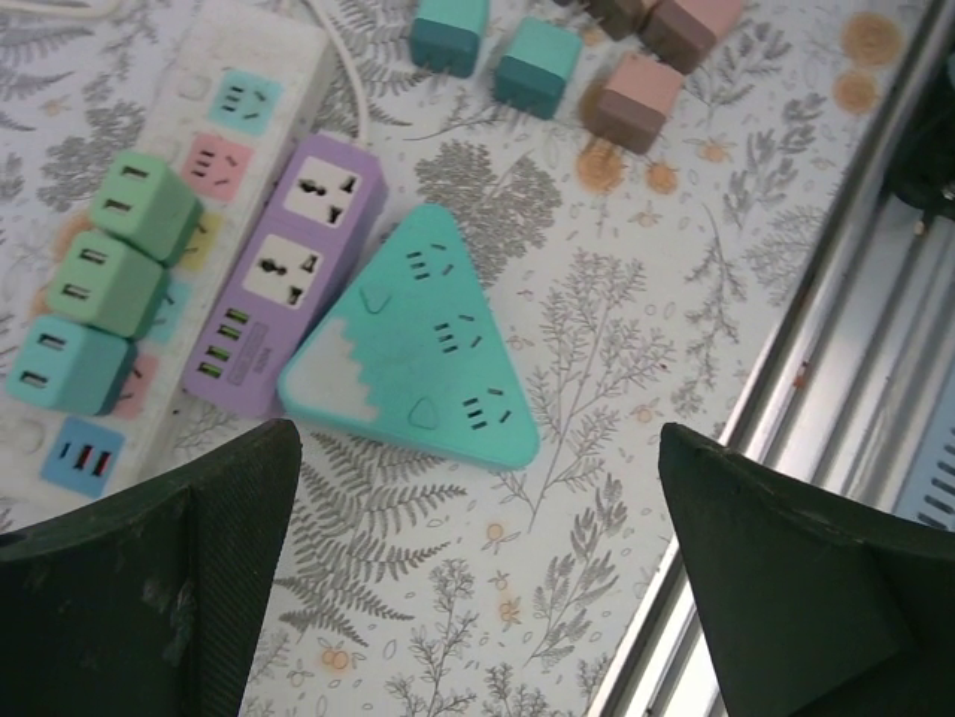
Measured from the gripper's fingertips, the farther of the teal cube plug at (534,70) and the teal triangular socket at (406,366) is the teal cube plug.
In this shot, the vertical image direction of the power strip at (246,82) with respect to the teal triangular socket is up.
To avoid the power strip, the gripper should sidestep right.
